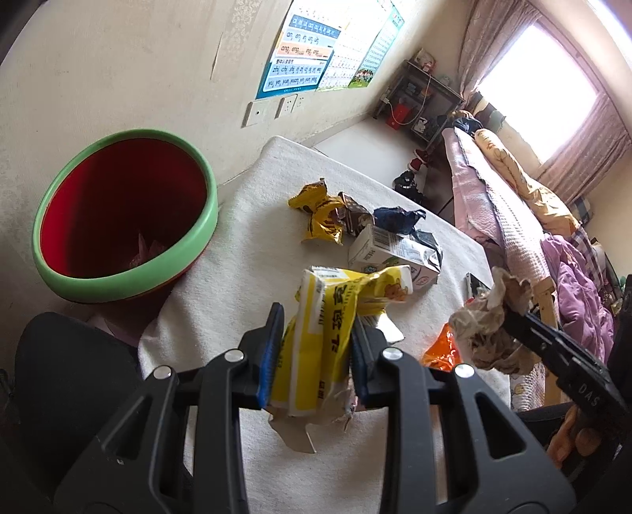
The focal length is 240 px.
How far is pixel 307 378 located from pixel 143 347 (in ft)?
0.533

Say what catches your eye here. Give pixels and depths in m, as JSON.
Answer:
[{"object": "white cloth-covered table", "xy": [245, 237], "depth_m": 0.264}, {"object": "green-rimmed red plastic bin", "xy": [126, 222], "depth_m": 0.320}, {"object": "white milk carton", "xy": [391, 253], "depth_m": 0.264}]

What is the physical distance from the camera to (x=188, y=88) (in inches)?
14.91

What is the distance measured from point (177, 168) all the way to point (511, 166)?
6.112 ft

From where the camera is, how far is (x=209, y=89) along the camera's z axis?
17.02 inches

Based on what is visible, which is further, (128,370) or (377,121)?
(377,121)

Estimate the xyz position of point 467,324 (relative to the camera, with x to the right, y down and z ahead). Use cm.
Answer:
(10.4, 5.1, 13.5)

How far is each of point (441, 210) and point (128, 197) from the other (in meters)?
1.061

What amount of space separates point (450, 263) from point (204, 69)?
0.633 metres

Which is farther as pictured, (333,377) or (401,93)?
(401,93)

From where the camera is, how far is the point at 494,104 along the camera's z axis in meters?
1.749

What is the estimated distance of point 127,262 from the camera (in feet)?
1.115

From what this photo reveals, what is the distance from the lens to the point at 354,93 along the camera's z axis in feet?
4.273

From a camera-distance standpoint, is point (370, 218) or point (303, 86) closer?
point (370, 218)

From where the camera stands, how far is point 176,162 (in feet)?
0.907

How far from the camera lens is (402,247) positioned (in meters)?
0.277

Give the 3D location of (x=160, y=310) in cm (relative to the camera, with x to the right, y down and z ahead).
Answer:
(-14.0, 5.7, 18.7)

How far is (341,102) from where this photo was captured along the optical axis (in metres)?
1.236
